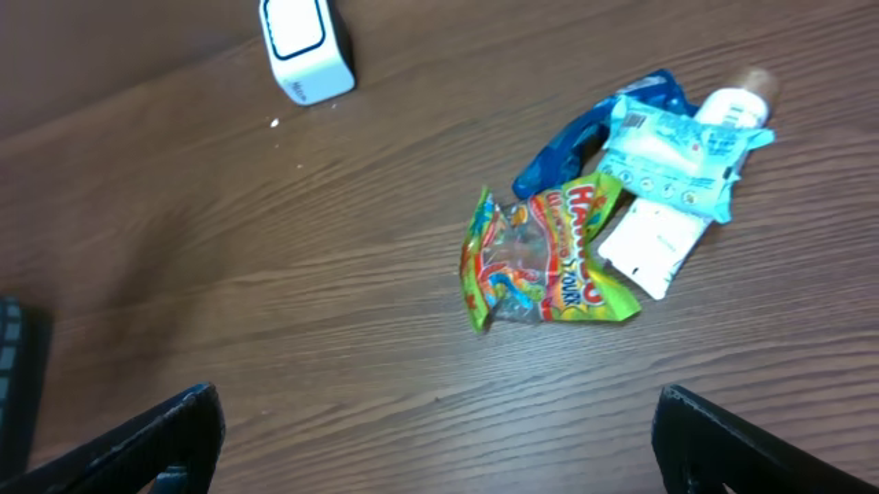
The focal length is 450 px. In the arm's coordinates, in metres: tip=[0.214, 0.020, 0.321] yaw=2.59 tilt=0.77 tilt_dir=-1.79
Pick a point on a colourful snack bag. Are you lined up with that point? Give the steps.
Colourful snack bag: pixel (536, 280)
Spot straight below the gripper: (545, 386)
Error right in the image ≈ -0.001 m
Error up in the image ≈ 0.090 m
Image right, in the arm's axes = (cos(yaw), sin(yaw)) = (cos(2.59), sin(2.59)) = (-0.852, 0.524)
Image up, in the arm's axes = (-sin(yaw), cos(yaw)) = (-0.524, -0.852)
Move = error right × image right + error up × image up = -0.001 × (-0.852, 0.524) + 0.090 × (-0.524, -0.852) = (-0.046, -0.077) m
Goal = tip + move = (0.214, 0.020) + (-0.046, -0.077) = (0.168, -0.057) m
Length of the move = √((-0.046)² + (-0.077)²) = 0.090 m
Lined up (within 0.02 m)? 0.090 ≥ 0.02, so no
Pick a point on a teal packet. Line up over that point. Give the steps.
Teal packet: pixel (673, 158)
Spot straight below the gripper: (545, 386)
Error right in the image ≈ 0.115 m
Error up in the image ≈ 0.178 m
Image right, in the arm's axes = (cos(yaw), sin(yaw)) = (cos(2.59), sin(2.59)) = (-0.852, 0.524)
Image up, in the arm's axes = (-sin(yaw), cos(yaw)) = (-0.524, -0.852)
Move = error right × image right + error up × image up = 0.115 × (-0.852, 0.524) + 0.178 × (-0.524, -0.852) = (-0.191, -0.091) m
Goal = tip + move = (0.214, 0.020) + (-0.191, -0.091) = (0.023, -0.071) m
Length of the move = √((-0.191)² + (-0.091)²) = 0.212 m
Lined up already (within 0.02 m)? 0.212 ≥ 0.02, so no
